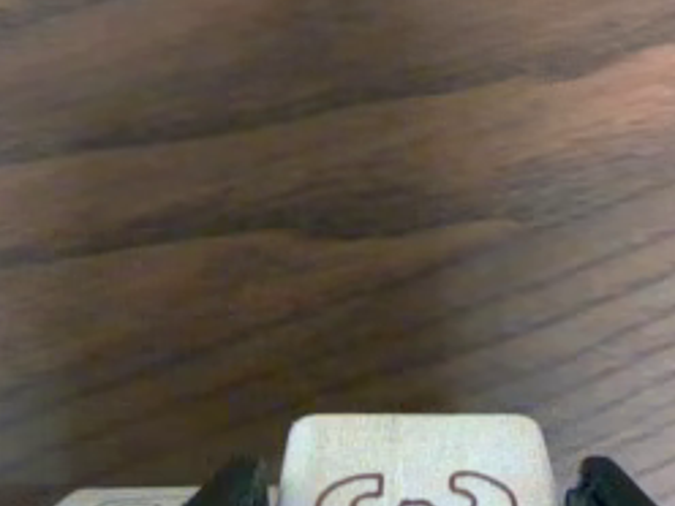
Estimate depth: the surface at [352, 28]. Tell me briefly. 0.135 metres or so.
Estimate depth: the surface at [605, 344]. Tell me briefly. 0.134 metres or so.
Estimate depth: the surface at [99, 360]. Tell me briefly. 0.130 metres or so.
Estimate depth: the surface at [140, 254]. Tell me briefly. 0.131 metres or so.
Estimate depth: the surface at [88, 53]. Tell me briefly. 0.133 metres or so.
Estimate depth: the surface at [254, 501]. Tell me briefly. 0.089 metres or so.
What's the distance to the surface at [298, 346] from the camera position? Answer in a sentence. That's 0.132 metres.
